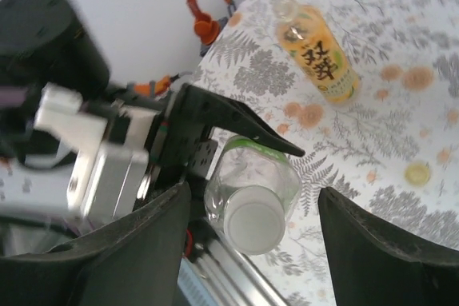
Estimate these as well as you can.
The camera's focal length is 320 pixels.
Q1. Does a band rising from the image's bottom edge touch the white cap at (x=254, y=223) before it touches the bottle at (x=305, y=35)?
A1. yes

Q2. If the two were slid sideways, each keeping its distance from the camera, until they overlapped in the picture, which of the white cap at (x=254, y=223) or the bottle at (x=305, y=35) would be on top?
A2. the white cap

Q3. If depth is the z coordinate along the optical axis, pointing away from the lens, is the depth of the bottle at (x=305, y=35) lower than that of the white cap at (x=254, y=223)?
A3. no

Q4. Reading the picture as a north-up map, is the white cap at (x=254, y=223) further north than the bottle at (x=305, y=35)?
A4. no

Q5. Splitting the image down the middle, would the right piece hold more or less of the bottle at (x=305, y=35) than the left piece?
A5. more

